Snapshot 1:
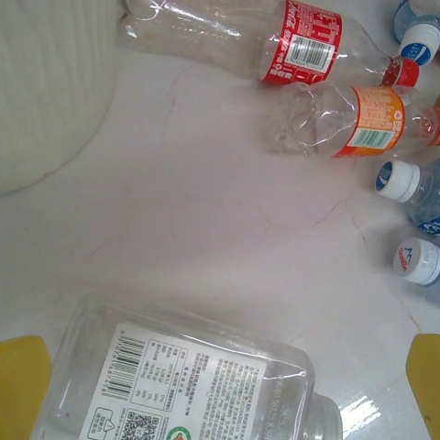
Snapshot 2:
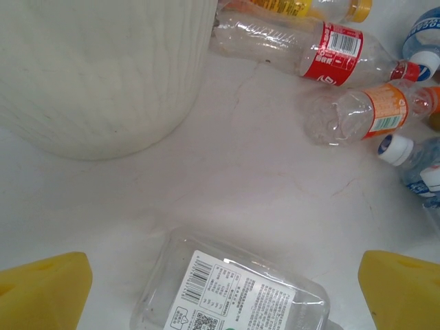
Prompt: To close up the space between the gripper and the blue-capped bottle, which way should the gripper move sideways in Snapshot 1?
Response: right

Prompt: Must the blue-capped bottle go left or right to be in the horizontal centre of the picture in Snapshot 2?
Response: left

